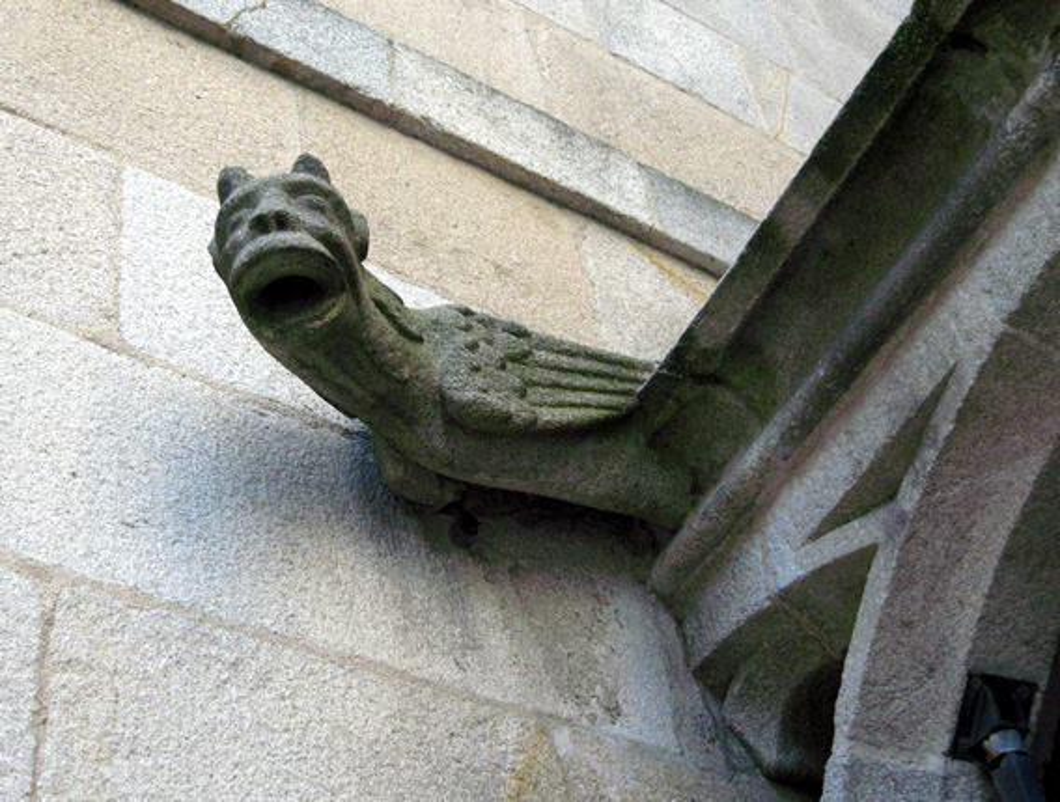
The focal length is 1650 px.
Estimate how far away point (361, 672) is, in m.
2.600
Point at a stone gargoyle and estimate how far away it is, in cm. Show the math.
Pixel: (441, 364)
Endpoints: (217, 230), (683, 513)
Size in the image = √((683 − 217)² + (513 − 230)²) = 545 px
Real size ≈ 90.0 cm
Distance from the camera = focal length × real size / size in the image = 1650 × 90.0 / 545 = 272.5 cm
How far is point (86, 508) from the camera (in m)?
2.550
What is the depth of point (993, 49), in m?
2.579
